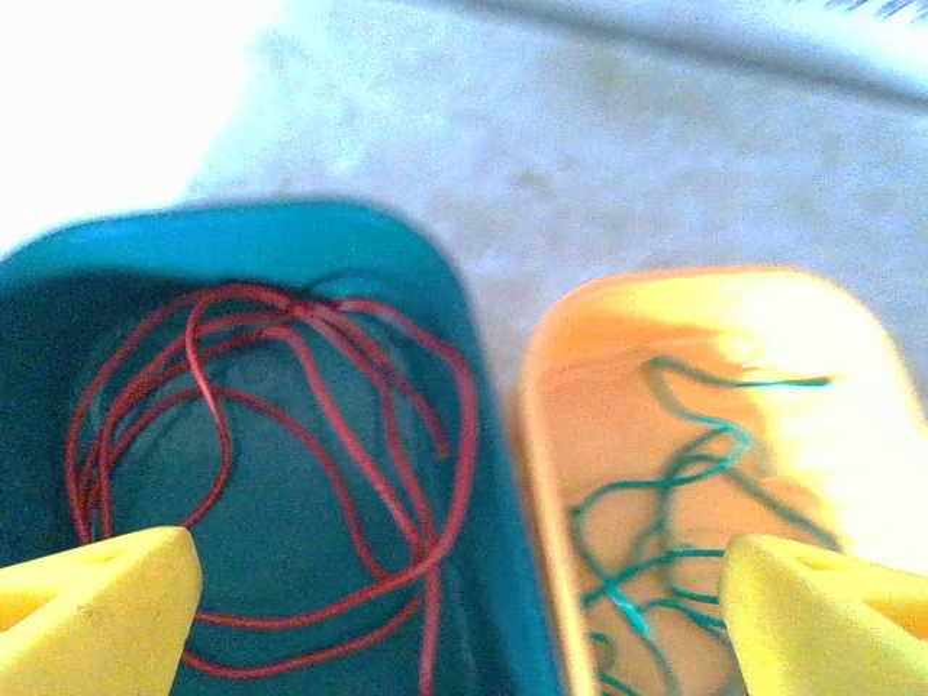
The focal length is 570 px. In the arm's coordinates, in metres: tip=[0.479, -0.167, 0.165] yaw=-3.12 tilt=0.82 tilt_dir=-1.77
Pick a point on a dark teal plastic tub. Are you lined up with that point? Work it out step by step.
Dark teal plastic tub: at (271, 543)
Spot straight below the gripper: (374, 557)
Error right in the picture ~ -0.040 m
Error up in the picture ~ 0.005 m
Picture right, in the arm's axes = (cos(yaw), sin(yaw)) = (cos(-3.12), sin(-3.12)) = (-1.000, -0.022)
Picture up, in the arm's axes = (-sin(yaw), cos(yaw)) = (0.022, -1.000)
Move = error right * picture right + error up * picture up = -0.040 * (-1.000, -0.022) + 0.005 * (0.022, -1.000) = (0.040, -0.004) m
New position = tip + move = (0.479, -0.167) + (0.040, -0.004) = (0.519, -0.171) m
Length of the move = sqrt(0.040**2 + (-0.004)**2) = 0.040 m
Lined up (within 0.02 m)? 0.040 >= 0.02, so no
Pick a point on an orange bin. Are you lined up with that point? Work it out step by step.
Orange bin: at (846, 441)
Spot straight below the gripper: (374, 557)
Error right in the picture ~ 0.200 m
Error up in the picture ~ 0.048 m
Picture right, in the arm's axes = (cos(yaw), sin(yaw)) = (cos(-3.12), sin(-3.12)) = (-1.000, -0.022)
Picture up, in the arm's axes = (-sin(yaw), cos(yaw)) = (0.022, -1.000)
Move = error right * picture right + error up * picture up = 0.200 * (-1.000, -0.022) + 0.048 * (0.022, -1.000) = (-0.199, -0.052) m
New position = tip + move = (0.479, -0.167) + (-0.199, -0.052) = (0.280, -0.219) m
Length of the move = sqrt((-0.199)**2 + (-0.052)**2) = 0.206 m
Lined up (within 0.02 m)? 0.206 >= 0.02, so no
